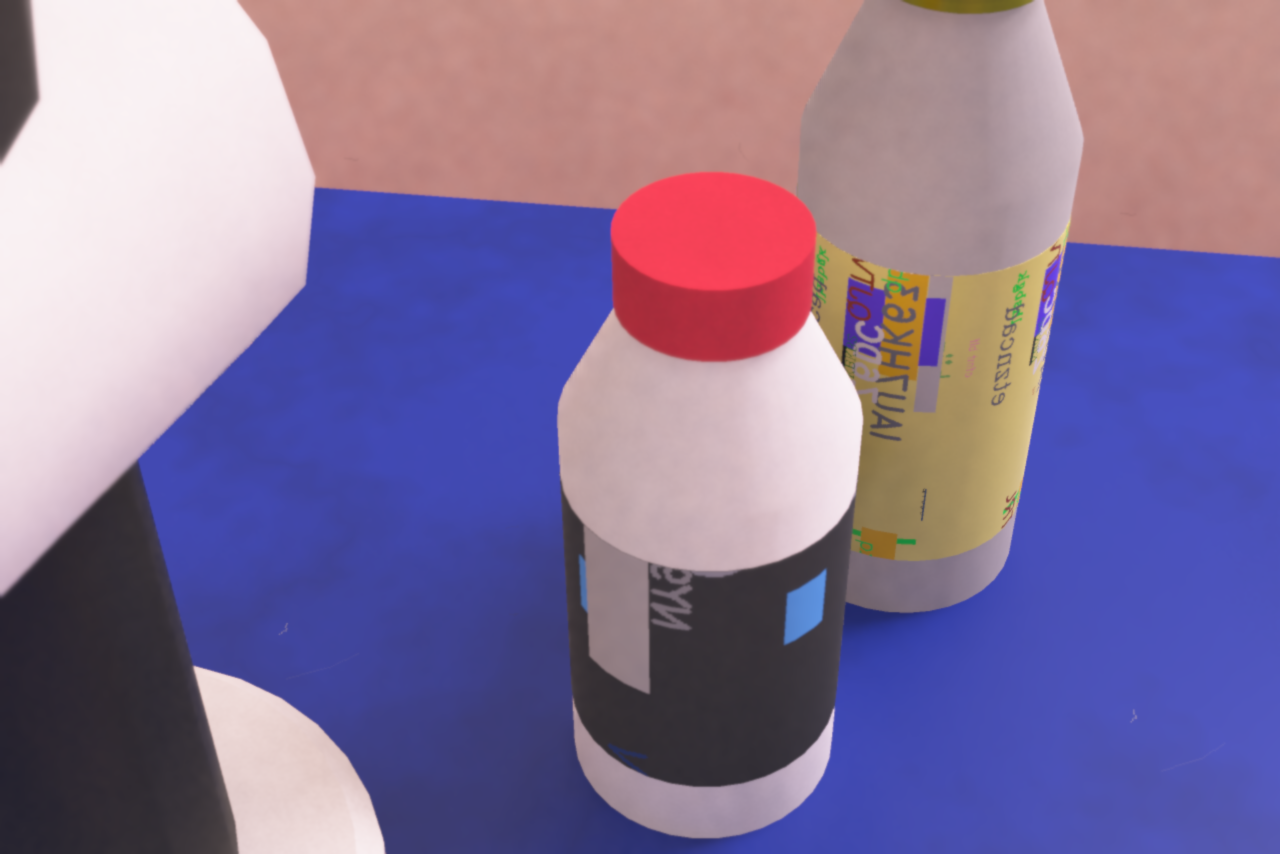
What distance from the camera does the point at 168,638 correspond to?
22.7cm

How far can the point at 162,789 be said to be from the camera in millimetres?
231

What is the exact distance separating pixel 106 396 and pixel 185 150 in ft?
0.09

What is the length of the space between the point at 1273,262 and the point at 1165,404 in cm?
6.7

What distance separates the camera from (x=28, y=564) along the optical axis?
0.601ft

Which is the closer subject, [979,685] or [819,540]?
[819,540]

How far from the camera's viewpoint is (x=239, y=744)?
28.8cm

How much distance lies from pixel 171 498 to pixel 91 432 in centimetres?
20.6

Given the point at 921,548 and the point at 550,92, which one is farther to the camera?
the point at 550,92

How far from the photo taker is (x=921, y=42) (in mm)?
284

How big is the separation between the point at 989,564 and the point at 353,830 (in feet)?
0.48

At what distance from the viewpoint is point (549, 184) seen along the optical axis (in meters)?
0.69

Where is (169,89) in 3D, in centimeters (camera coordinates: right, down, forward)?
(-5.0, -3.6, 18.5)

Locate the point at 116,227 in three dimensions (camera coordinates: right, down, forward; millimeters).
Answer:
(-53, -20, 179)

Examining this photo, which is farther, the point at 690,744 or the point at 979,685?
the point at 979,685

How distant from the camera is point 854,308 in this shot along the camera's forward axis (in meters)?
0.31

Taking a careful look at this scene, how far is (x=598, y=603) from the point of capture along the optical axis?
286 mm
